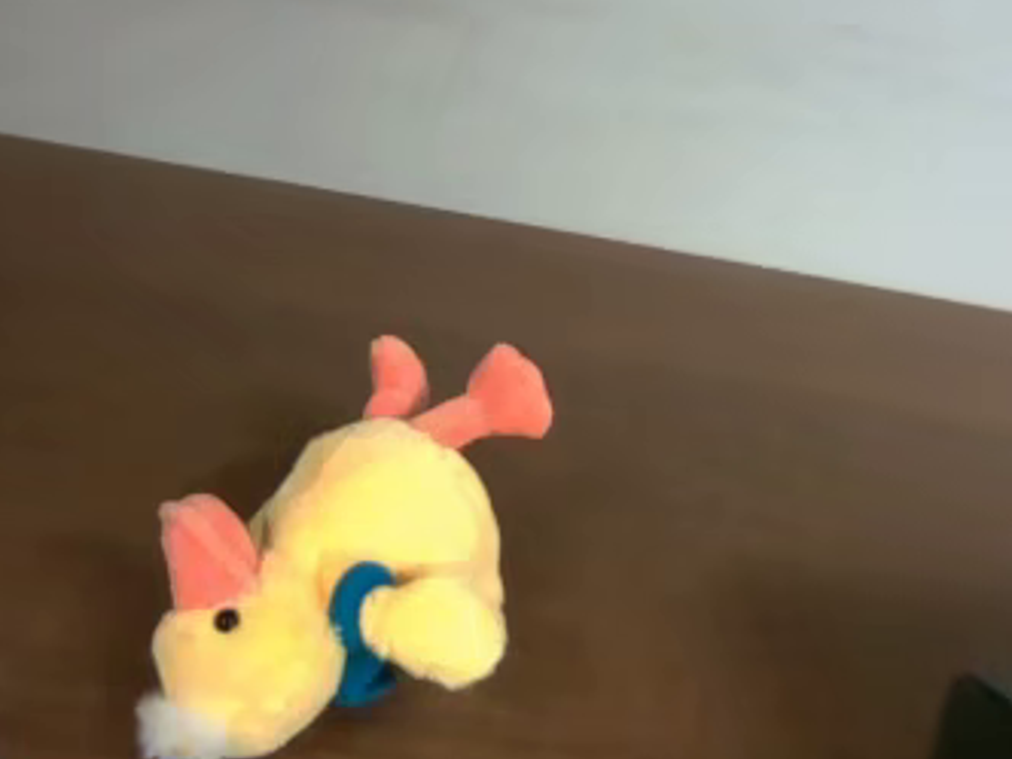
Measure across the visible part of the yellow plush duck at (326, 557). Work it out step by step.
Real size ≈ 9.6 cm
Edge pixels: (162, 537), (498, 578)
Apparent size = √((498 - 162)² + (578 - 537)²) = 338 px
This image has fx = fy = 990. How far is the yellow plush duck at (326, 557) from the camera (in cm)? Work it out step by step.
Depth = focal length × real size / apparent size = 990 × 9.6 / 338 = 28.1 cm
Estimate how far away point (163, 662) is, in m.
0.255
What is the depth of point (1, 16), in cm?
59.7
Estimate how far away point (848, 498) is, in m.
0.419
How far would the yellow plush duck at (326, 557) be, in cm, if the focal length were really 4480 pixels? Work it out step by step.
Depth = focal length × real size / apparent size = 4480 × 9.6 / 338 = 127.2 cm
